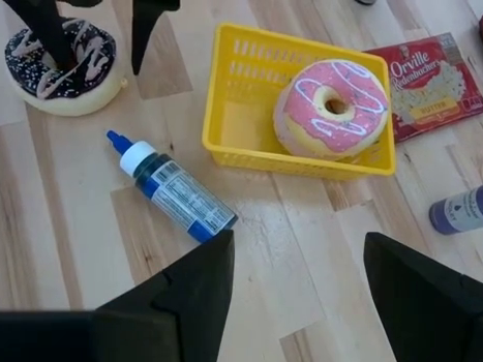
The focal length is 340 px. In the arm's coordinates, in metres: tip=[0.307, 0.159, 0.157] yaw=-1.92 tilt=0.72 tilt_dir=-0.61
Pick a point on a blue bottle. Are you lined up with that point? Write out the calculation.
Blue bottle: pixel (175, 191)
Spot straight below the gripper: (234, 279)
Error right in the picture ~ -0.050 m
Error up in the picture ~ 0.058 m
Picture right, in the arm's axes = (cos(yaw), sin(yaw)) = (cos(-1.92), sin(-1.92)) = (-0.342, -0.940)
Picture up, in the arm's axes = (-sin(yaw), cos(yaw)) = (0.940, -0.342)
Move = error right * picture right + error up * picture up = -0.050 * (-0.342, -0.940) + 0.058 * (0.940, -0.342) = (0.072, 0.027) m
Goal = tip + move = (0.307, 0.159) + (0.072, 0.027) = (0.379, 0.186) m
Distance to move = sqrt(0.072**2 + 0.027**2) = 0.077 m
Lined up (within 0.02 m)? 0.077 >= 0.02, so no
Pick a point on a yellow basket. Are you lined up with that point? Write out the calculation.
Yellow basket: pixel (247, 109)
Spot straight below the gripper: (234, 279)
Error right in the picture ~ 0.006 m
Error up in the picture ~ 0.155 m
Picture right, in the arm's axes = (cos(yaw), sin(yaw)) = (cos(-1.92), sin(-1.92)) = (-0.342, -0.940)
Picture up, in the arm's axes = (-sin(yaw), cos(yaw)) = (0.940, -0.342)
Move = error right * picture right + error up * picture up = 0.006 * (-0.342, -0.940) + 0.155 * (0.940, -0.342) = (0.144, -0.059) m
Goal = tip + move = (0.307, 0.159) + (0.144, -0.059) = (0.451, 0.100) m
Distance to move = sqrt(0.144**2 + (-0.059)**2) = 0.156 m
Lined up (within 0.02 m)? 0.156 >= 0.02, so no
